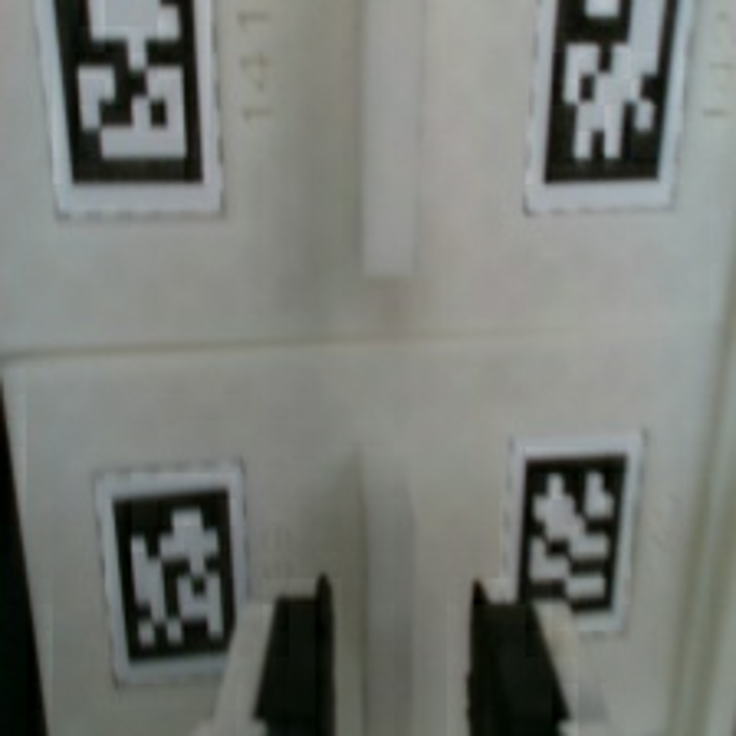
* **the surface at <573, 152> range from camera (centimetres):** 8.5
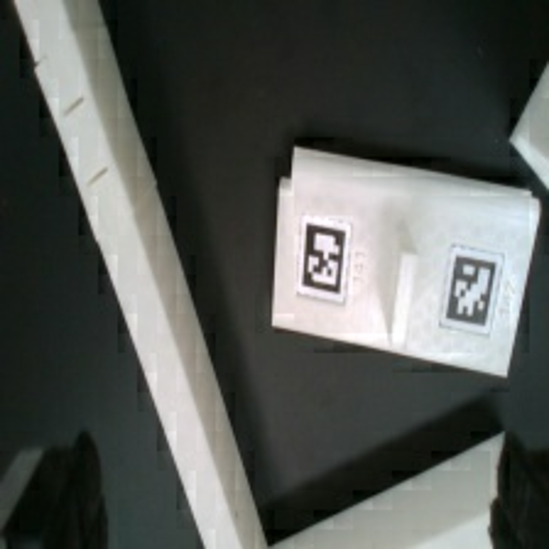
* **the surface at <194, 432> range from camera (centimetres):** 20.8
